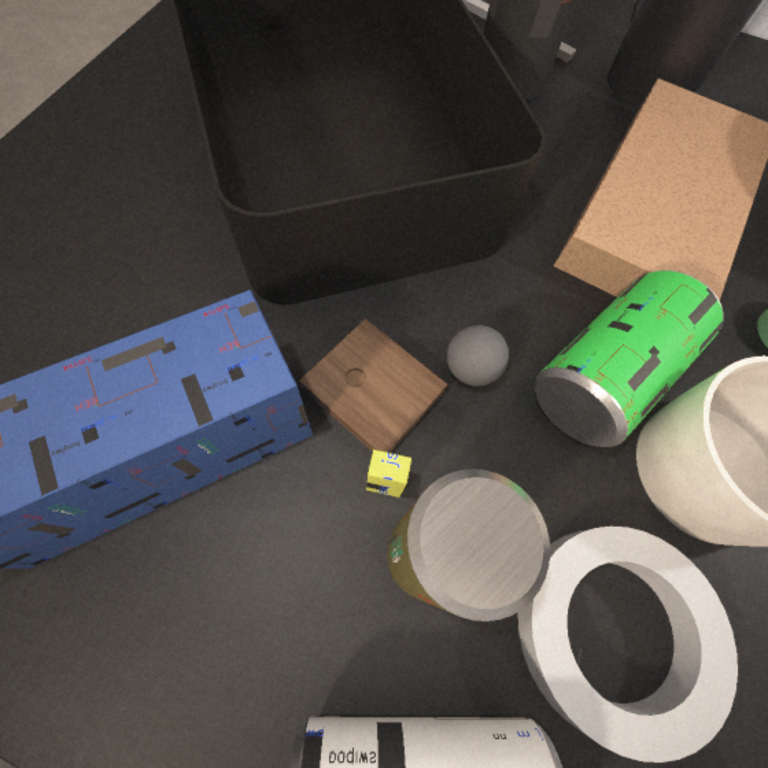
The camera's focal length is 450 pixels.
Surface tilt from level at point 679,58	89°
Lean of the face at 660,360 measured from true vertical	67°
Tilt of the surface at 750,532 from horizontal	88°
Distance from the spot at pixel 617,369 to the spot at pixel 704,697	182 millimetres
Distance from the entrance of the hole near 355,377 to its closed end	4 millimetres
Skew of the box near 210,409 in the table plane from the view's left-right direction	28°
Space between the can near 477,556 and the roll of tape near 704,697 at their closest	34 millimetres
